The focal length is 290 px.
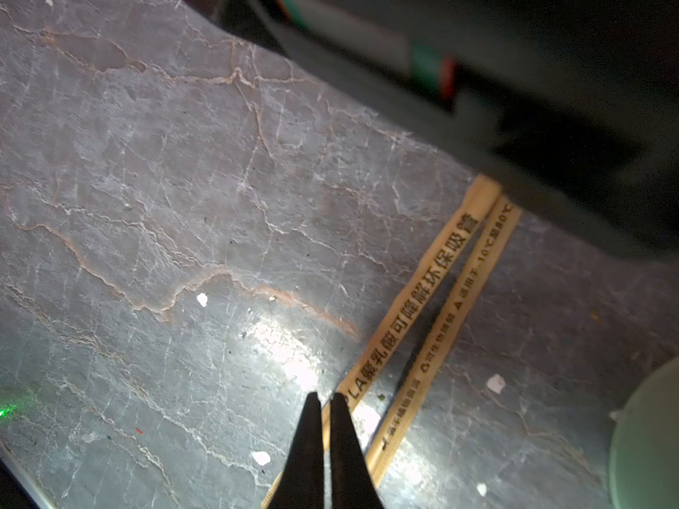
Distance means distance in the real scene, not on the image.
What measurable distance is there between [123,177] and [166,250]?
4.7cm

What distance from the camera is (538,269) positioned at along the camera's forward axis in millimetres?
124

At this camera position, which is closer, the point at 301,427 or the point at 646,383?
the point at 301,427

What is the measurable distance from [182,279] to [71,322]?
0.08 m

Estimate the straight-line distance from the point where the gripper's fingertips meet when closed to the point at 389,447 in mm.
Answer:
56

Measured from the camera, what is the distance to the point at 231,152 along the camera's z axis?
0.470ft

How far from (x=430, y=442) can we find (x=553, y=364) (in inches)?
2.40

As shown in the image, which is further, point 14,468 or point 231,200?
point 14,468

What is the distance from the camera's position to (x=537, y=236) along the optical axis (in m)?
0.12

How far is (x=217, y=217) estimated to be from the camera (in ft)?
0.47

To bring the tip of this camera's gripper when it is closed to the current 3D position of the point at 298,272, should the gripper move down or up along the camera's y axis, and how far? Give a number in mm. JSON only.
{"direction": "up", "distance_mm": 41}

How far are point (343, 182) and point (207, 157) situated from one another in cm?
7.3

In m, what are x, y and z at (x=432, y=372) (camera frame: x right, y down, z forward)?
(0.040, 0.048, 0.127)

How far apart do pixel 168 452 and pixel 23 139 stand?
191 mm

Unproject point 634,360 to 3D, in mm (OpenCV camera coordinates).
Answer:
(118, 40, 120)

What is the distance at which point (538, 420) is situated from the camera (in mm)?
125

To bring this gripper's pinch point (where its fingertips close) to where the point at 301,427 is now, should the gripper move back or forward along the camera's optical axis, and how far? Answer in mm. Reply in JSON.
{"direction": "back", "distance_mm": 17}

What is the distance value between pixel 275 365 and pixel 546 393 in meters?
0.12

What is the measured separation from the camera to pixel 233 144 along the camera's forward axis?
14.3 cm

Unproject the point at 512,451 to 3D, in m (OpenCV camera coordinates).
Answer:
(0.073, 0.078, 0.126)

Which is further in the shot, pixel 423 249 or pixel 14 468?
pixel 14 468

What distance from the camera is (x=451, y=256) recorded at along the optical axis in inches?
5.03

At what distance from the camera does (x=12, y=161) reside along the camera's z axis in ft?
0.54

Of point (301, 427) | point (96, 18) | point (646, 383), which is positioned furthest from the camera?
point (96, 18)

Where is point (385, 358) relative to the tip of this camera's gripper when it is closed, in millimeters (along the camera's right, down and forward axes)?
(24, -5, 37)

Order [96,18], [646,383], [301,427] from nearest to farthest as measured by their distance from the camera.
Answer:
1. [301,427]
2. [646,383]
3. [96,18]

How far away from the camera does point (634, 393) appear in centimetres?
12.0
